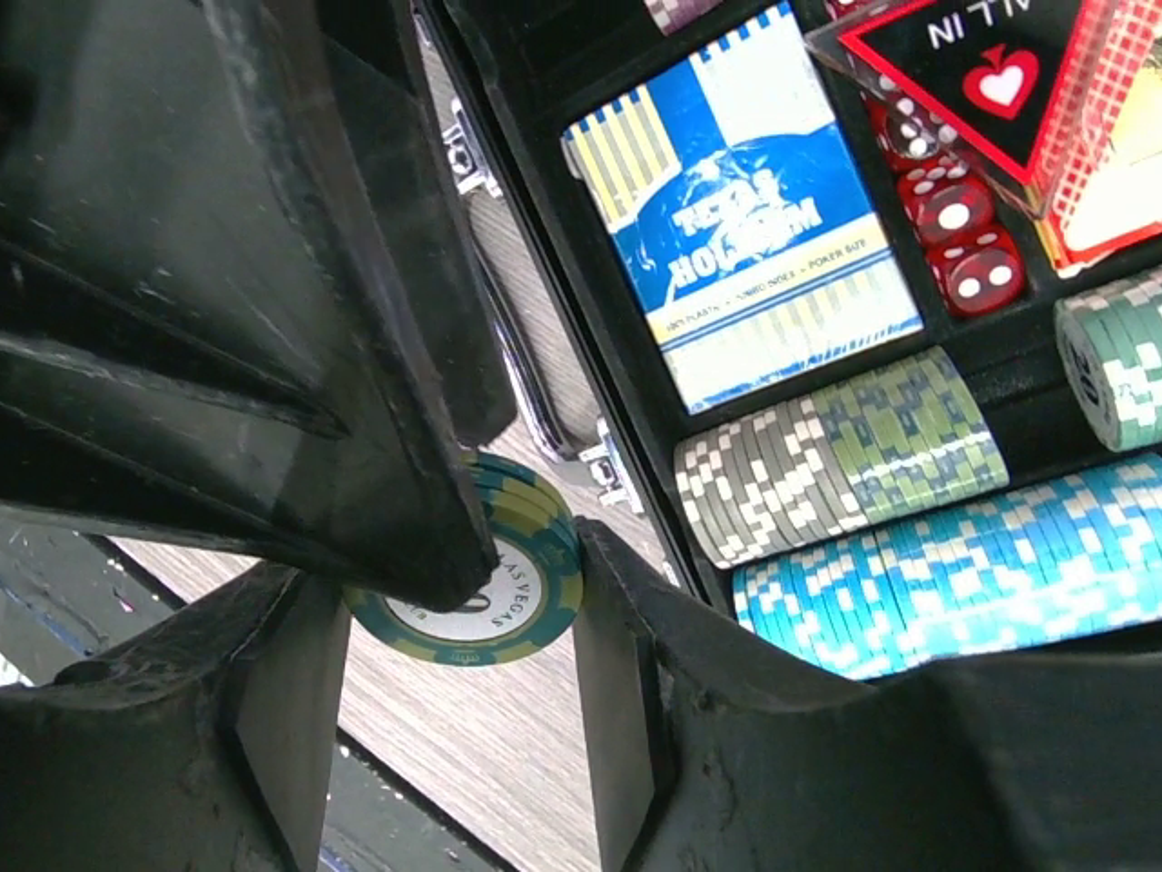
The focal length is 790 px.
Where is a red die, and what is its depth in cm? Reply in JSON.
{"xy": [977, 264], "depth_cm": 19.6}
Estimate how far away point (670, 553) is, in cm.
23.7
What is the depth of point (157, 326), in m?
0.085
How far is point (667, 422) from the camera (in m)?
0.234
